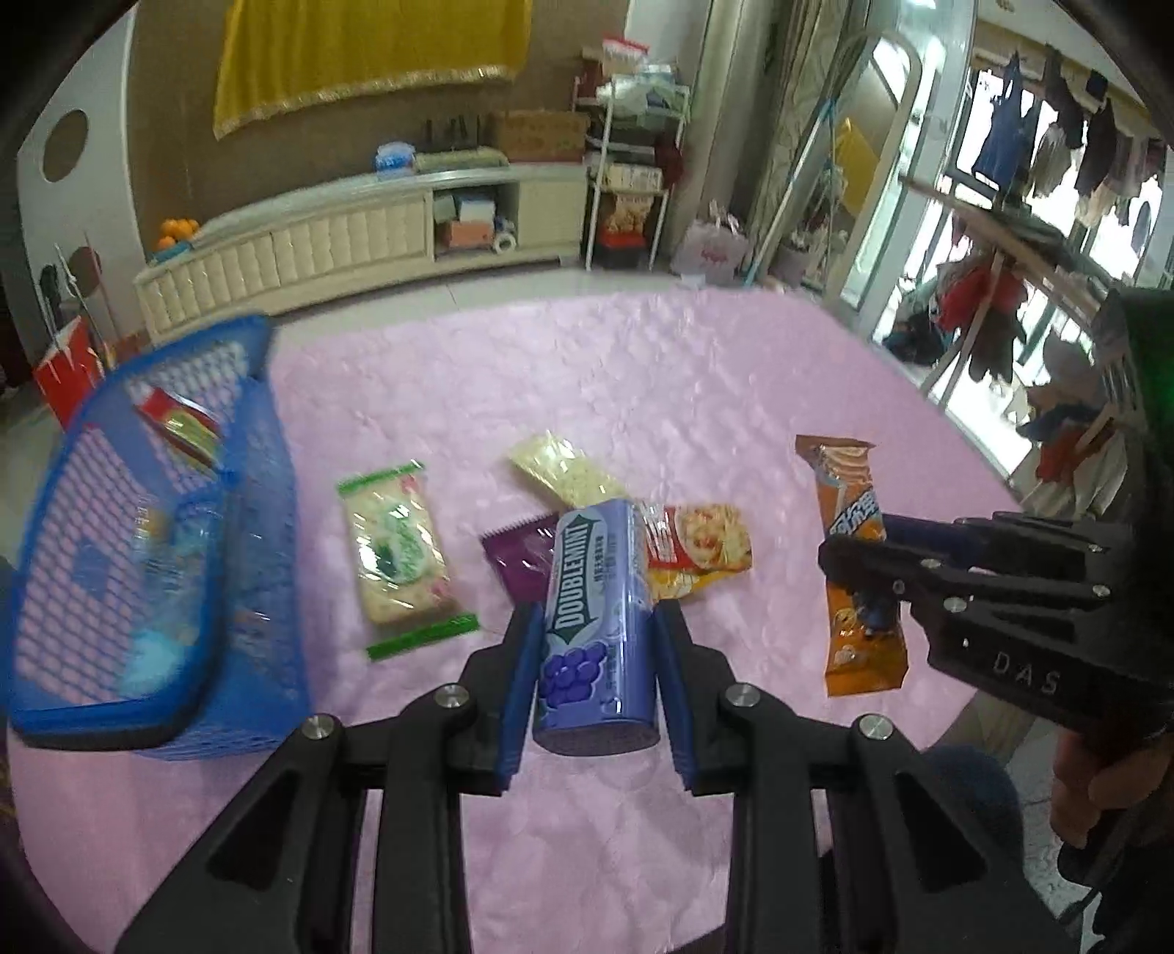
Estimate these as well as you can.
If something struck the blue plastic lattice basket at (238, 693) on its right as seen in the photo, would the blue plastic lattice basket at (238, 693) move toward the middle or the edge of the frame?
The edge.
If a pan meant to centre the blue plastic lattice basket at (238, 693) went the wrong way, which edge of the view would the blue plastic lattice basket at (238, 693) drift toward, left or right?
Left.
